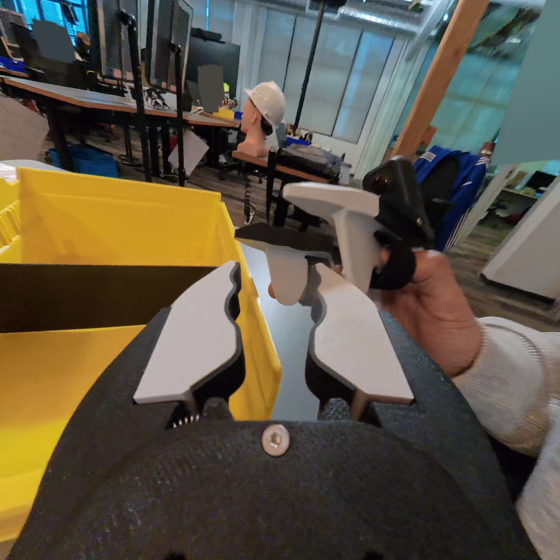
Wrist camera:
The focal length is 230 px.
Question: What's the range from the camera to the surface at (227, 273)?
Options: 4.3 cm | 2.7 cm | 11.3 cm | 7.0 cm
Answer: 11.3 cm

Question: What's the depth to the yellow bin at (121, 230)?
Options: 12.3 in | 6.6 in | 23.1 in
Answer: 12.3 in

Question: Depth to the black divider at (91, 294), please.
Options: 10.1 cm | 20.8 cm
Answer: 20.8 cm

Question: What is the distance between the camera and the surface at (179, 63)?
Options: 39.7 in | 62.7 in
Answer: 39.7 in

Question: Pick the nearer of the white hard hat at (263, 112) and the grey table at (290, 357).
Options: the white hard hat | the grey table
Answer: the grey table

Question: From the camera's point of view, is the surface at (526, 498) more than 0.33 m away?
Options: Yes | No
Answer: No

